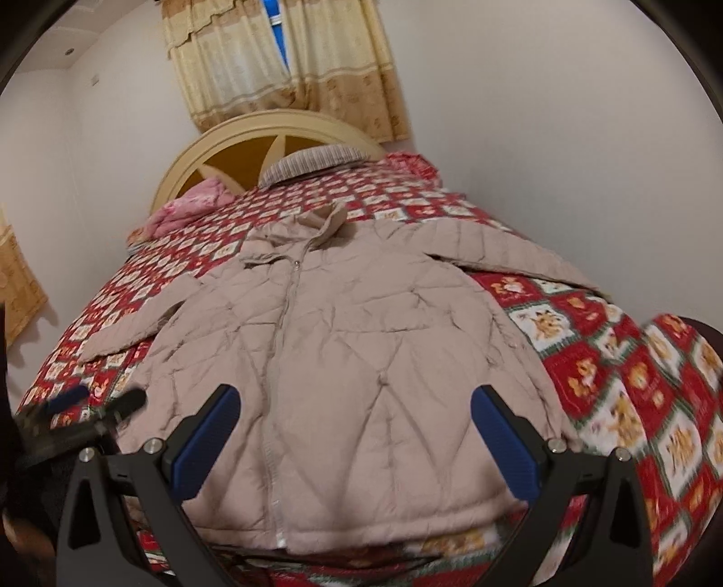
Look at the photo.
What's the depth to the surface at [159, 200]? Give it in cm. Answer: Depth: 154.5cm.
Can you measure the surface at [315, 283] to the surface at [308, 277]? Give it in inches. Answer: Best guess: 1.1in.
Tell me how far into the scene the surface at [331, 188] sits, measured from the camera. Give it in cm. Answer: Approximately 104.2cm.
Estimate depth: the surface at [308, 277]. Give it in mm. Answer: About 448mm from the camera.
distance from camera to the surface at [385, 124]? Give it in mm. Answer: It's roughly 1448mm from the lens.
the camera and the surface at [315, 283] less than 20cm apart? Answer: No.
